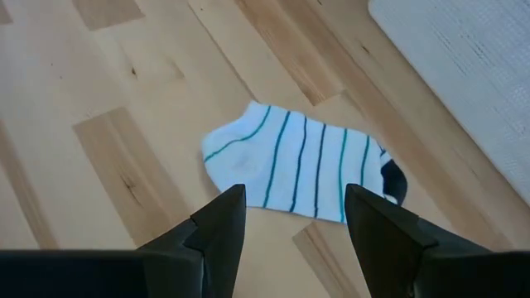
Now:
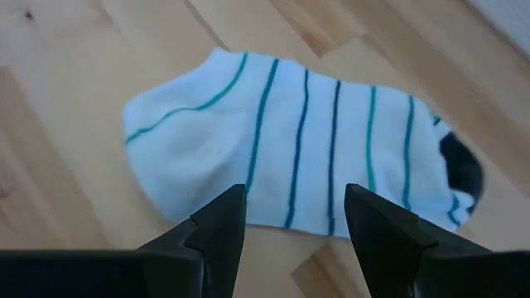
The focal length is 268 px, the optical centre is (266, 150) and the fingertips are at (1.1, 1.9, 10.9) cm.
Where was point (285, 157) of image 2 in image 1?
[291, 171]
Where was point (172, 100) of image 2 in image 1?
[229, 134]
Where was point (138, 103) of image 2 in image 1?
[212, 136]
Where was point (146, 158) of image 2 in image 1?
[215, 169]
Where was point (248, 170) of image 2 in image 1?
[269, 178]
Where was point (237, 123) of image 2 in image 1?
[264, 150]
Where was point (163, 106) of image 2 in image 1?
[225, 138]
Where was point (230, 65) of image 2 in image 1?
[260, 113]
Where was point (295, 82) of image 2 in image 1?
[298, 125]
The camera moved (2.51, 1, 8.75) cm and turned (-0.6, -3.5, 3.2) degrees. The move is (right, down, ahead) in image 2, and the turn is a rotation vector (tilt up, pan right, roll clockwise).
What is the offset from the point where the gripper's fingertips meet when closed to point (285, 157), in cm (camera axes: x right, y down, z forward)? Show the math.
In image 1: (291, 171)
Lens distortion: small
With the camera's turn undone = (291, 171) rotated by (0.6, 3.5, -3.2) degrees = (309, 166)
Parallax in x = 309 - 285 = 24 px
Pixels from centre = 309 - 266 = 43 px
Depth = (focal length × move right - pixels from centre × move ahead) / parallax = (268 × 2.51 - 43 × 8.75) / 24 = (672.68 - 376.25) / 24 = 296.43 / 24 = 12.4 cm
Right of the camera = (x - centre x) × depth / focal length = (285 - 266) × 12.4 / 268 = 0.9 cm
Down from the camera = (y - centre y) × depth / focal length = (157 - 150) × 12.4 / 268 = 0.3 cm
Offset = (right, down, depth) - fingertips = (0.9, 0.3, 12.4) - (1.1, 1.9, 10.9) = (-0.2, -1.6, 1.5) cm
Is that point where the fingertips would close? no
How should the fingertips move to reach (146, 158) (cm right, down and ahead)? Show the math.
In image 1: (215, 169)
Lens distortion: small
With the camera's turn undone = (215, 169) rotated by (0.6, 3.5, -3.2) degrees = (233, 168)
Parallax in x = 233 - 146 = 87 px
Pixels from centre = 233 - 266 = -33 px
Depth = (focal length × move right - pixels from centre × move ahead) / parallax = (268 × 2.51 - (-33) × 8.75) / 87 = (672.68 - (-288.75)) / 87 = 961.43 / 87 = 11.1 cm
Right of the camera = (x - centre x) × depth / focal length = (146 - 266) × 11.1 / 268 = -5.0 cm
Down from the camera = (y - centre y) × depth / focal length = (158 - 150) × 11.1 / 268 = 0.3 cm
Offset = (right, down, depth) - fingertips = (-5.0, 0.3, 11.1) - (1.1, 1.9, 10.9) = (-6.1, -1.6, 0.2) cm
Is that point where the fingertips would close? no
